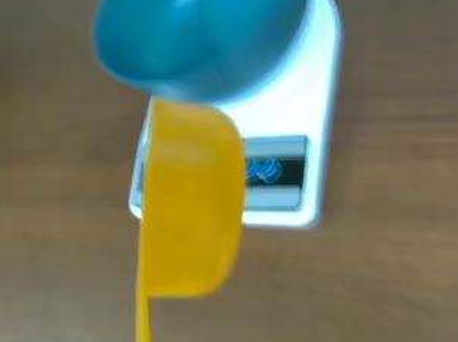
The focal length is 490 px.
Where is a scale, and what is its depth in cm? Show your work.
Position in the image: (279, 112)
Opposite edges: (233, 97), (331, 109)
Size in pixels = √((331 - 233)² + (109 - 97)²) = 99 px
Actual size ≈ 7.0 cm
Distance = focal length · actual size / size in pixels = 490 · 7.0 / 99 = 34.6 cm
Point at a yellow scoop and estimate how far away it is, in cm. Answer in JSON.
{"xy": [191, 205], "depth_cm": 13.3}
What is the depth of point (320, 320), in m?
0.314
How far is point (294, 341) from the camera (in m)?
0.318
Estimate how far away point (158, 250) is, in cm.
13.3
